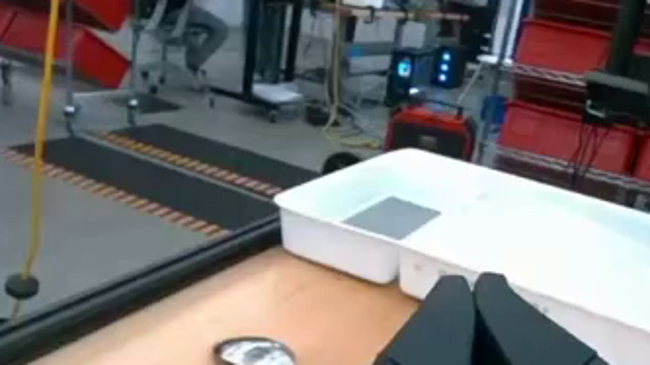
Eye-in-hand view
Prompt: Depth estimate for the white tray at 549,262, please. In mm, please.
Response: 558 millimetres

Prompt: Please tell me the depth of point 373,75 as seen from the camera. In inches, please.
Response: 212.5 inches

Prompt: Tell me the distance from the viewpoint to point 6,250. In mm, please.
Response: 2374 millimetres

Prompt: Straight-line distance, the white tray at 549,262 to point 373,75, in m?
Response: 4.944 metres

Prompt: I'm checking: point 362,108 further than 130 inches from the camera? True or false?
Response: true

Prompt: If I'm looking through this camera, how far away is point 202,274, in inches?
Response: 20.1 inches

